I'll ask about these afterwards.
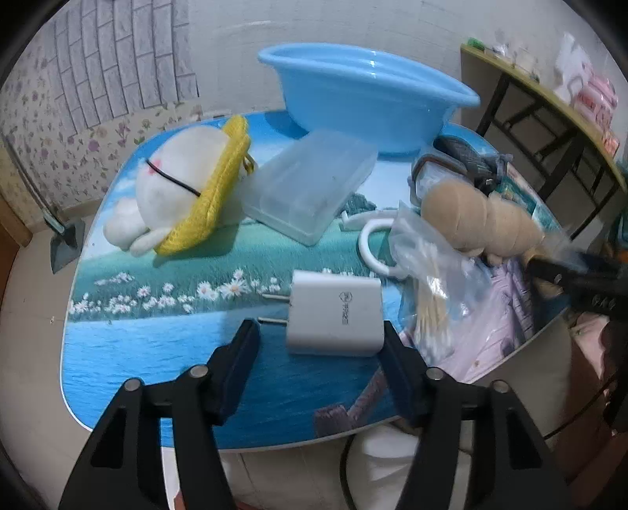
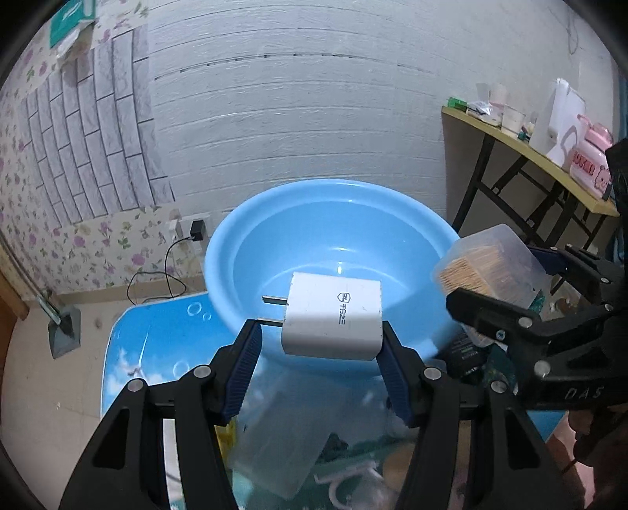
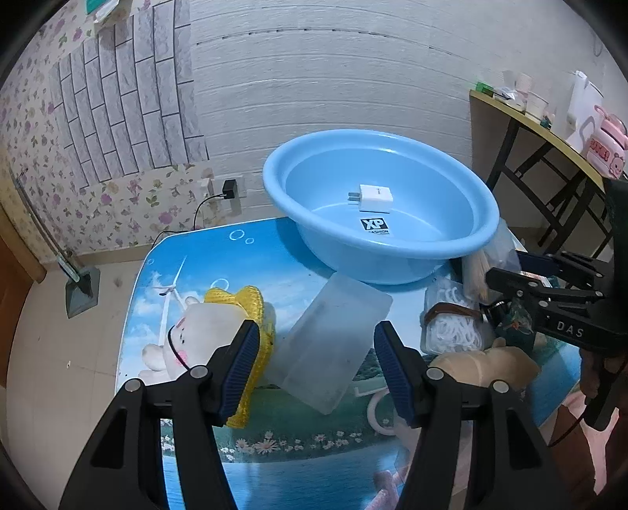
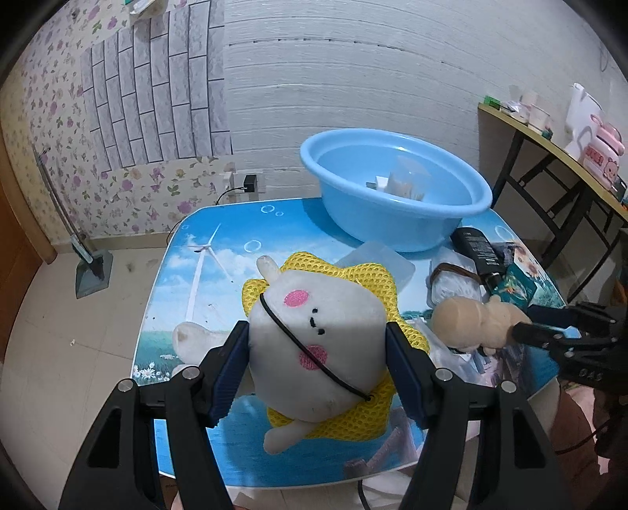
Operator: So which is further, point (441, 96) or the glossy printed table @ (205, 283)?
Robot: point (441, 96)
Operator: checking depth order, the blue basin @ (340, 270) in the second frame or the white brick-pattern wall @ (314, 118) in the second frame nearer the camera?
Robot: blue basin
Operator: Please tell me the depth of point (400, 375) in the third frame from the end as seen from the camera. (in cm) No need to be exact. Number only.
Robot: 8
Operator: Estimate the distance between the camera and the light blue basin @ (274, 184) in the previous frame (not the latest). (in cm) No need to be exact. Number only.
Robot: 20
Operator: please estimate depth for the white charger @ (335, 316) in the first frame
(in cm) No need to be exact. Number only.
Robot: 11
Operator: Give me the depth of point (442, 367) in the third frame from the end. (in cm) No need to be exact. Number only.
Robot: 20
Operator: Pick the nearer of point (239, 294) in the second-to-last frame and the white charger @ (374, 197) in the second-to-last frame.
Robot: point (239, 294) in the second-to-last frame
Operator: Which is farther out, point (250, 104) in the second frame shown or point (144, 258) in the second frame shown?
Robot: point (144, 258) in the second frame shown
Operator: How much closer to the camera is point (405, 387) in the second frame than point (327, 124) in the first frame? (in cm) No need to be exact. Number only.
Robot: 13
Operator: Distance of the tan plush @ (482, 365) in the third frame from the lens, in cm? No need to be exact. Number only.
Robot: 13
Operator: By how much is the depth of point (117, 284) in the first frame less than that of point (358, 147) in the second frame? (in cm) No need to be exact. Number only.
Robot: 55
